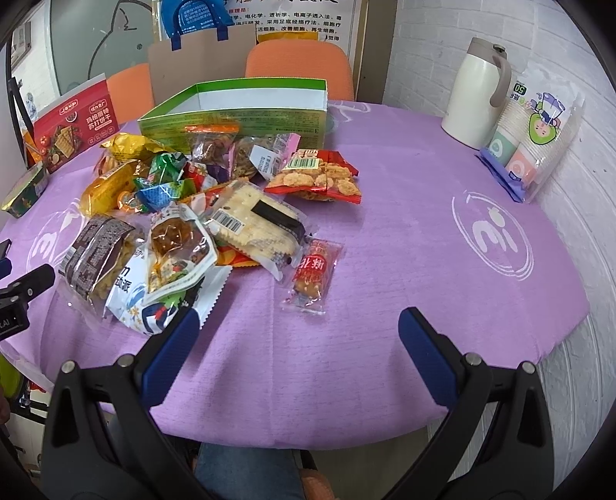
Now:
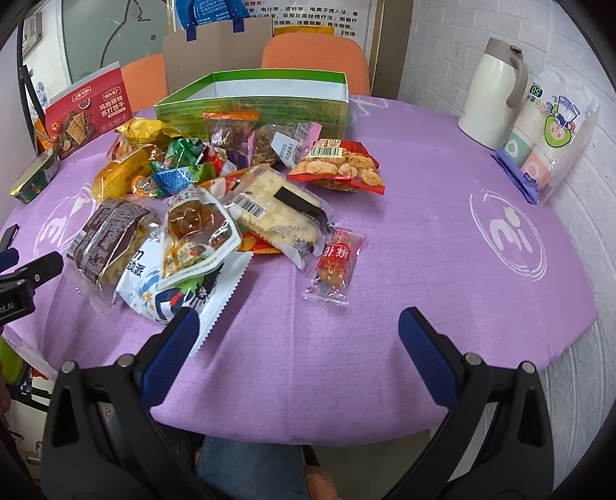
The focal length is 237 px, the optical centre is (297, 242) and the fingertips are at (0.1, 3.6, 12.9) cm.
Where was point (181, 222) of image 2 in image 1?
[163, 239]
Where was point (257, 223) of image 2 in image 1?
[235, 237]
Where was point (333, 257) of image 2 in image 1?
[309, 268]
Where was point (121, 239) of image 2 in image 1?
[109, 256]
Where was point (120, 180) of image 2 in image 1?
[107, 196]
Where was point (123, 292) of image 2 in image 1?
[112, 307]
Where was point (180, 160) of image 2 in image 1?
[163, 175]
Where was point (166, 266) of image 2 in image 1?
[150, 282]
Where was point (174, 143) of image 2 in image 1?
[157, 158]
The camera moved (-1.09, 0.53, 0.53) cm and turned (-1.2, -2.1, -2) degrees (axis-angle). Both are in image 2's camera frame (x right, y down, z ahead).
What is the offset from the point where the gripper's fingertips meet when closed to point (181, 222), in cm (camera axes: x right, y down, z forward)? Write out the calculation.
Match in image 1: (163, 239)
Lens distortion: too large to triangulate
Depth ≈ 15.2 cm
Right of the camera ≈ -8.1 cm
Down from the camera ≈ -1.4 cm
Offset = (right, down, depth) − fingertips = (-8.1, -1.4, 15.2) − (0.1, 3.6, 12.9) = (-8.2, -5.0, 2.3) cm
Between the fingers? no
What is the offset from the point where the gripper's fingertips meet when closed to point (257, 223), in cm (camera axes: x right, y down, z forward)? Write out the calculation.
Match in image 1: (235, 237)
Lens distortion: small
Without the rotation = (235, 237) rotated by (1.2, 2.1, 2) degrees = (244, 230)
Disparity in x = 244 − 257 = -13 px
Pixels from centre = 244 − 297 = -53 px
Depth = (focal length × move right − pixels from centre × move ahead) / disparity = (237 × (-1.09) − (-53) × 0.53) / (-13) = (-258.33 − (-28.09)) / (-13) = -230.24 / (-13) = 17.7 cm
Right of the camera = (x − centre x) × depth / focal length = (257 − 297) × 17.7 / 237 = -3.0 cm
Down from the camera = (y − centre y) × depth / focal length = (223 − 242) × 17.7 / 237 = -1.4 cm
Offset = (right, down, depth) − fingertips = (-3.0, -1.4, 17.7) − (0.1, 3.6, 12.9) = (-3.1, -5.0, 4.8) cm
Between the fingers? no
